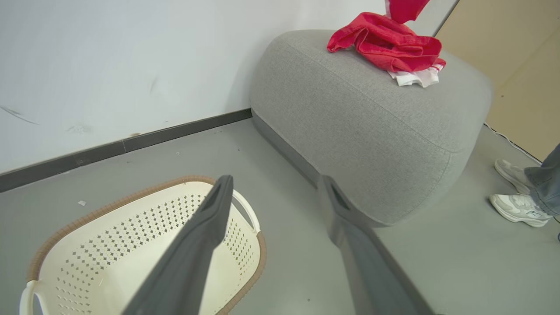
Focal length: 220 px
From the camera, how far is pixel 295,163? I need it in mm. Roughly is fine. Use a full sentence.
The distance between the lens and pixel 295,163 is 663 millimetres.
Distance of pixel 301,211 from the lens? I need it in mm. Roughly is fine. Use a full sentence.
The depth at pixel 301,211 is 596 millimetres.
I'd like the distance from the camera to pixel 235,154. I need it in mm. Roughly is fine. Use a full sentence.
From where the picture was taken, pixel 235,154 is about 676 millimetres away.
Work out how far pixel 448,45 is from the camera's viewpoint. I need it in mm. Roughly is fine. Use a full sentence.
The depth of pixel 448,45 is 1518 millimetres.
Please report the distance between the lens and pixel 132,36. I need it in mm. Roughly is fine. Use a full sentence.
Pixel 132,36 lies at roughly 405 millimetres from the camera.
